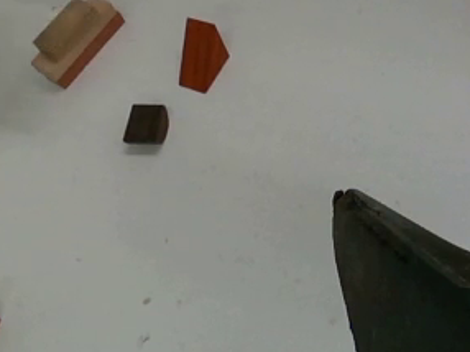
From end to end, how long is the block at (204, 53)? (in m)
approximately 0.056 m

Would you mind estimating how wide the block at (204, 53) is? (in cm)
approximately 3.9 cm

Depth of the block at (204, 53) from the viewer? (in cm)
approximately 53.4 cm

